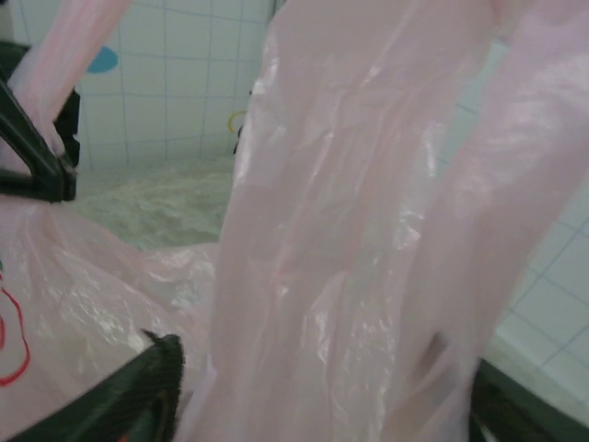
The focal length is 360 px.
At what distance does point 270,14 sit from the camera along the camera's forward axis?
789 mm

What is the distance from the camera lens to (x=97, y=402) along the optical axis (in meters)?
0.061

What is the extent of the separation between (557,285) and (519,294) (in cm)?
5.4

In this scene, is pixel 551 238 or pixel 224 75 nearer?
pixel 551 238

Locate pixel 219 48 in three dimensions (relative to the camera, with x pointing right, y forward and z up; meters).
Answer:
(-0.168, 0.764, 0.369)

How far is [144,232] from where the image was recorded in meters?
0.573

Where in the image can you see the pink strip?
(350, 259)

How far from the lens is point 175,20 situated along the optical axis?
680mm

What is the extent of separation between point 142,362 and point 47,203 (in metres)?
0.124

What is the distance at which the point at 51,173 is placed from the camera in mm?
150

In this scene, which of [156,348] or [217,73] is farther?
[217,73]

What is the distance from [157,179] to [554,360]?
737 mm

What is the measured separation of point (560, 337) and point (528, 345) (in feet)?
0.159

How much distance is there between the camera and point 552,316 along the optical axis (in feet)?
1.675

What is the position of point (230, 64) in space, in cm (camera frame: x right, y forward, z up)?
(-15.0, 79.9, 34.9)

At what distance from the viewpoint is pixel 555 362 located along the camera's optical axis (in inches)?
20.43

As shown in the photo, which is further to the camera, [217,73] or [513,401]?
[217,73]

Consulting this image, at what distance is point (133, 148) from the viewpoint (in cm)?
76.8
